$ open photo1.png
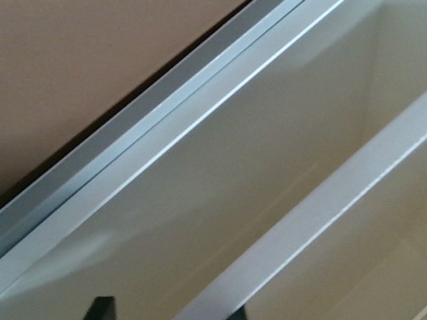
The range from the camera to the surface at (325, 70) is 20.8cm.
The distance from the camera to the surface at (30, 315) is 17.8cm.
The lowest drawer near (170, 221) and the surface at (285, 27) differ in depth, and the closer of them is the surface at (285, 27).
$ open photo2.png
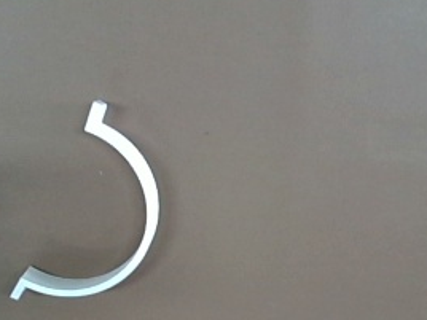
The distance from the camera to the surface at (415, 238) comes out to 54.7cm.
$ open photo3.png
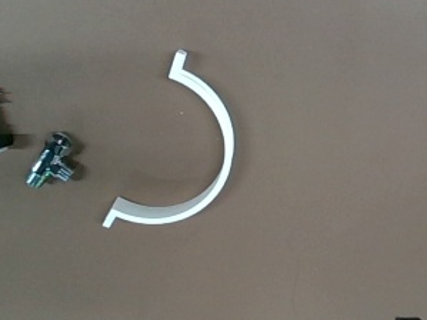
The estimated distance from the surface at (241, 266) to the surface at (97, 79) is 24.6cm.
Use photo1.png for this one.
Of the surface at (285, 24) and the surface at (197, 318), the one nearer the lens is the surface at (197, 318).
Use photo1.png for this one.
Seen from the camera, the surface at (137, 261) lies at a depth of 21.1cm.
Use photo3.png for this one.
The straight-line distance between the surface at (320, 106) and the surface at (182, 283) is 24.4cm.
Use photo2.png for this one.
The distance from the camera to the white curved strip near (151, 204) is 54.3cm.
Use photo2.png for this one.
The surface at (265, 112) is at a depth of 53.5cm.
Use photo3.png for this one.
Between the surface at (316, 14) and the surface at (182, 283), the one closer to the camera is the surface at (316, 14).
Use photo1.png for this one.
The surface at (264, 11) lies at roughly 17.2cm from the camera.
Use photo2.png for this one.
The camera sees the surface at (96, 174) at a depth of 55.0cm.
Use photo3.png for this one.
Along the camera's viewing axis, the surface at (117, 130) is 56.4cm out.
